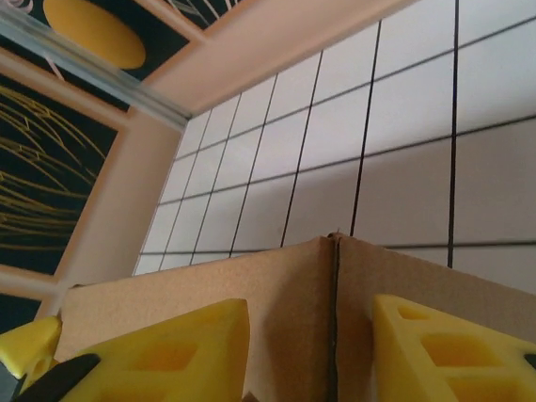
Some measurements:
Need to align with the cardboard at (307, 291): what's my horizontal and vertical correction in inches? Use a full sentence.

Depth aside, aligning with the cardboard at (307, 291) needs a move of 0.0 inches left and 0.3 inches up.

